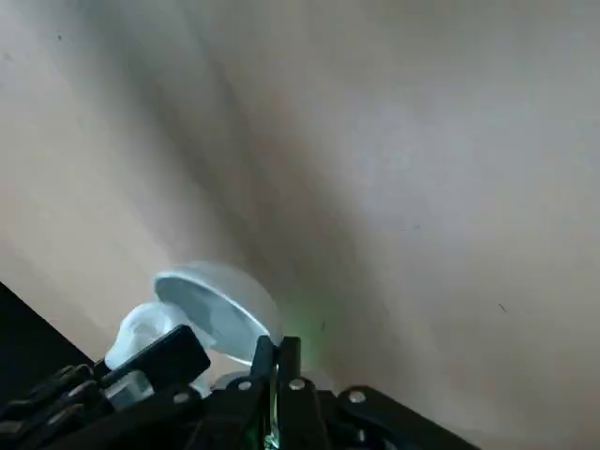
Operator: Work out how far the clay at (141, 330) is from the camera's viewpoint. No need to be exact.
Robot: 19 cm
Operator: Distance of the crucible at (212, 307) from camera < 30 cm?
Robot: yes
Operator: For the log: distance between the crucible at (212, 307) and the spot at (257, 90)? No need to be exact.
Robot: 17 cm
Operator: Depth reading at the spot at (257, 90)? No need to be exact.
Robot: 27 cm
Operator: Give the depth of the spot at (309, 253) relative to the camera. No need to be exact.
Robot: 36 cm
